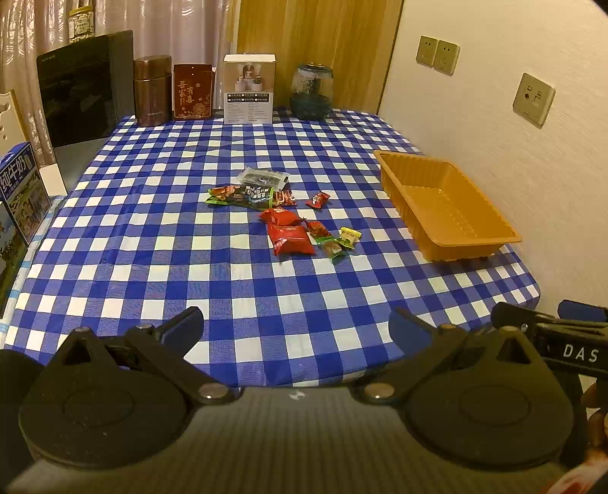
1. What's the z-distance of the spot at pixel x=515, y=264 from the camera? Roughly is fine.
43 cm.
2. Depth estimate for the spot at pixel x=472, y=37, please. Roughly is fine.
45 cm.
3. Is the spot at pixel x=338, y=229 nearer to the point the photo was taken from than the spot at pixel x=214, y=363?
No.
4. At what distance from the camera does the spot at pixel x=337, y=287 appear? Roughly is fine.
36 cm.
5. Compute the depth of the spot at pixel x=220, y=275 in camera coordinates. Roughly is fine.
35 cm.
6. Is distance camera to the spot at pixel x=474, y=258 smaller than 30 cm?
No.
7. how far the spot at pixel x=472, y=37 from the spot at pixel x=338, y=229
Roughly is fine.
59 cm.
